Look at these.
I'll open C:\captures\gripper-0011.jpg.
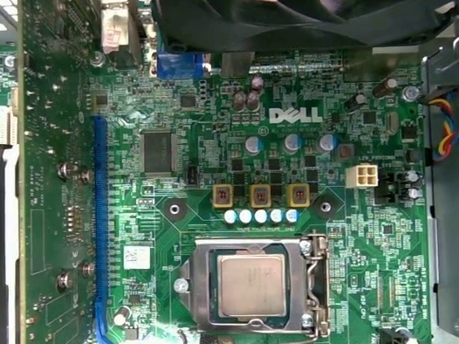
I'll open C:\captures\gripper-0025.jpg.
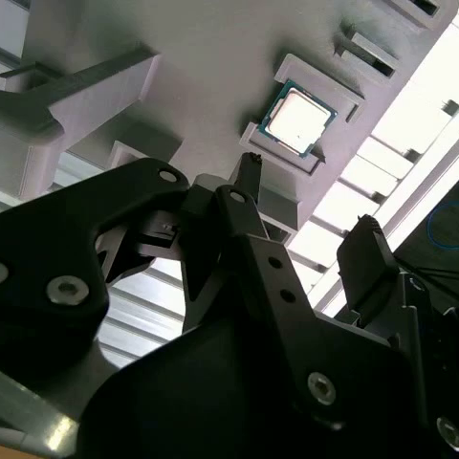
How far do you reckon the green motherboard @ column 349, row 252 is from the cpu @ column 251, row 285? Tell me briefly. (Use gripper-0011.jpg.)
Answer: It comes to 0.052 meters.
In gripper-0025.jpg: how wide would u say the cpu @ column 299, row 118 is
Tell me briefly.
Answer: roughly 0.036 meters
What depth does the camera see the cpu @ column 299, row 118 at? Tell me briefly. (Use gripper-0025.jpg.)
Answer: Looks like 0.238 meters.
